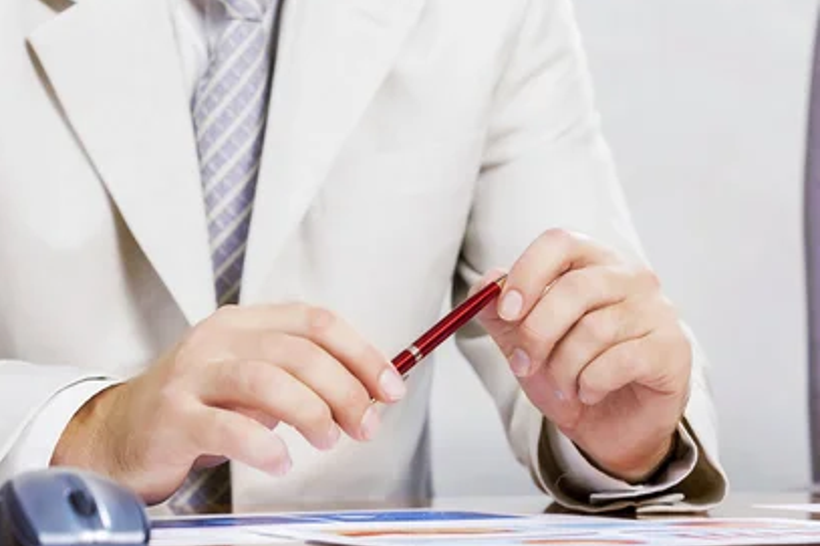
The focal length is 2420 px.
Question: Say which is more distant from the camera: the computer mouse or the white paper at pixel <204, 526>.
Answer: The white paper.

Question: Answer this for the image: the surface at <486, 81> closer to the camera than the red pen at pixel <448, 327>?
Answer: No.

Question: Depth reading at the surface at <295, 127>?
Answer: 1518 mm.

Question: For this photo, is the surface at <355, 365> or the surface at <107, 319> closer to the camera?
Answer: The surface at <355, 365>.

Question: how far away is the red pen at pixel <448, 327> from the white paper at pixel <204, 526>
Answer: 161 mm.

Question: Work out how far the computer mouse at pixel <65, 520> is from the surface at <486, 81>.
Answer: 745 mm.

Question: Estimate how far the surface at <295, 127> lies from the surface at <355, 365> in the physical scene.
Answer: 400 mm.

